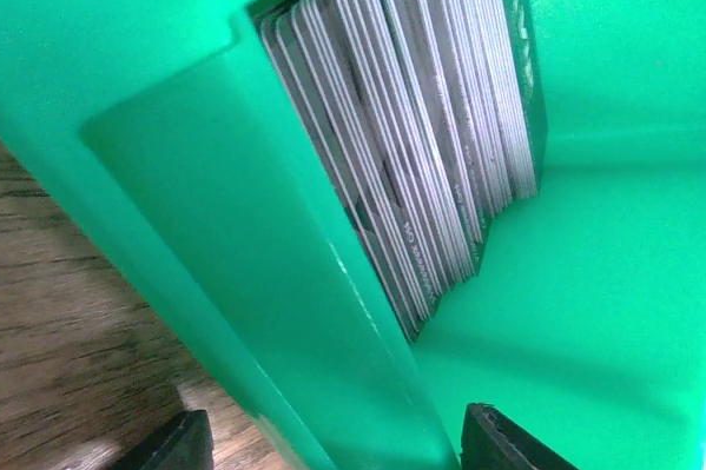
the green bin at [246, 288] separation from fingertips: 0.050 meters
